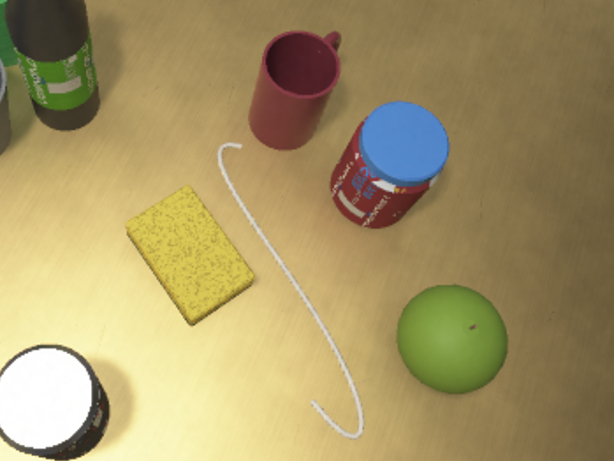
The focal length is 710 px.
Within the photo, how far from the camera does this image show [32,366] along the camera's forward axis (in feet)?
1.434

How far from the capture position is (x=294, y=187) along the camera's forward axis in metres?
0.645

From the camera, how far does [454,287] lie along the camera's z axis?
22.65 inches

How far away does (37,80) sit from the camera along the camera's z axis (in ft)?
1.768

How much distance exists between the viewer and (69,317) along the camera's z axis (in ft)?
1.867

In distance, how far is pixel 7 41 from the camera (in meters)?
0.595

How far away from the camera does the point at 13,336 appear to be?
55.6 centimetres

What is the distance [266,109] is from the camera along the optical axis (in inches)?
23.64
